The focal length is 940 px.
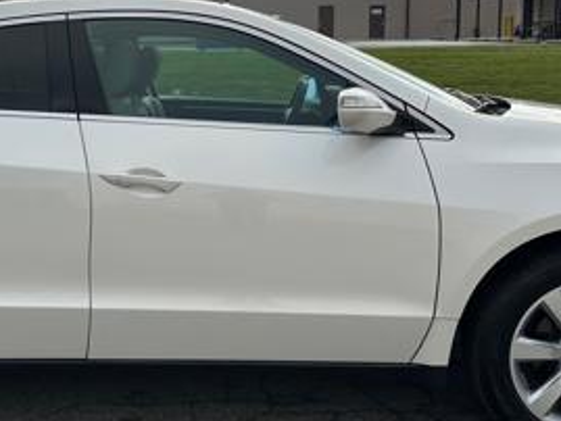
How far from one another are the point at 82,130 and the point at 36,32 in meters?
0.44

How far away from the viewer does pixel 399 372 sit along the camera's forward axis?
3.52m

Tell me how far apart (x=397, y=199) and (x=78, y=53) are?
1.25 m

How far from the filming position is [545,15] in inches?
2132

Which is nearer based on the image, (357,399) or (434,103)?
(434,103)

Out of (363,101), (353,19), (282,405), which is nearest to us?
(363,101)

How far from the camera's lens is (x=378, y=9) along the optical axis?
5861 cm

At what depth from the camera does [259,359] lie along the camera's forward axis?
3389 millimetres

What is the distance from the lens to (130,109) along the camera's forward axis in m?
3.33

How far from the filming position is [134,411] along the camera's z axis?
3.82 m

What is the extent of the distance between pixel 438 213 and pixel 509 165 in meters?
0.30

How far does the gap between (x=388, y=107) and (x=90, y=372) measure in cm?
188

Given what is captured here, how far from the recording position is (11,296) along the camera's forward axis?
3270mm

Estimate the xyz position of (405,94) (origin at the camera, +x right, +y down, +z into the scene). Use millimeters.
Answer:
(440, -414, 3383)

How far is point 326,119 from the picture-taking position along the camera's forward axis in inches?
133

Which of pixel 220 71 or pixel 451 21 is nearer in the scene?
pixel 220 71

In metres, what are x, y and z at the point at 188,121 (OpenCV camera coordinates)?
(-0.33, -0.32, 3.31)

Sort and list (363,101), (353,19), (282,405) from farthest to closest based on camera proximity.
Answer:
1. (353,19)
2. (282,405)
3. (363,101)

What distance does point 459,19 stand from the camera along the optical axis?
204ft

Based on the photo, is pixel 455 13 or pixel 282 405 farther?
pixel 455 13

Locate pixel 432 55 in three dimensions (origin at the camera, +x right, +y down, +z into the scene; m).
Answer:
(4.08, -4.22, 25.78)

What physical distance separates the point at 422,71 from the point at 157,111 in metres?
17.1

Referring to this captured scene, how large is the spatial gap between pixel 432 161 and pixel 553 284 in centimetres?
59
